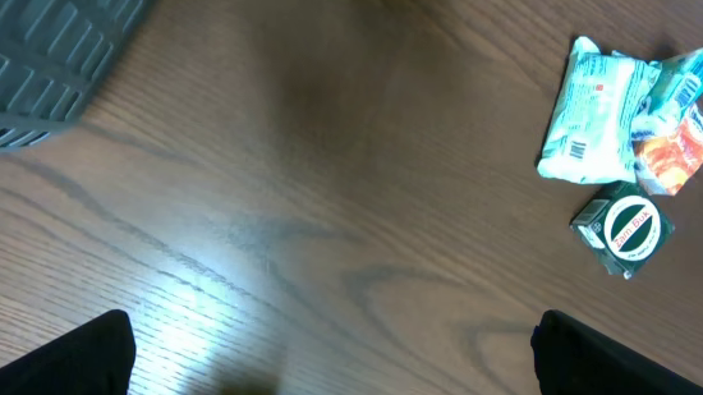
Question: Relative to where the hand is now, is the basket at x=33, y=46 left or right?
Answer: Left!

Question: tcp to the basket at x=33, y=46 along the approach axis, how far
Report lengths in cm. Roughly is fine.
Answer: Estimated 14 cm.

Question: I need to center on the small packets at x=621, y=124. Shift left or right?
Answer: For the small packets at x=621, y=124, it's right.

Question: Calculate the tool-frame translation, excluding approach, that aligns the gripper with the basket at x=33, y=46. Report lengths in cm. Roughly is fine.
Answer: To line the gripper up with the basket at x=33, y=46 in its own frame, it should move 14 cm to the left and 5 cm up.

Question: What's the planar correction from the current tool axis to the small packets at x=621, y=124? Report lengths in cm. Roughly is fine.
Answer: The gripper should go 24 cm to the right and 3 cm down.

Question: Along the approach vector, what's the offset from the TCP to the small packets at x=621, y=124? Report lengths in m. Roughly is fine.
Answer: Around 0.26 m to go.

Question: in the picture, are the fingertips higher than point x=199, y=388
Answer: Yes.

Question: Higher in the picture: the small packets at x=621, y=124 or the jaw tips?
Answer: In the picture, the small packets at x=621, y=124 appears higher than the jaw tips.

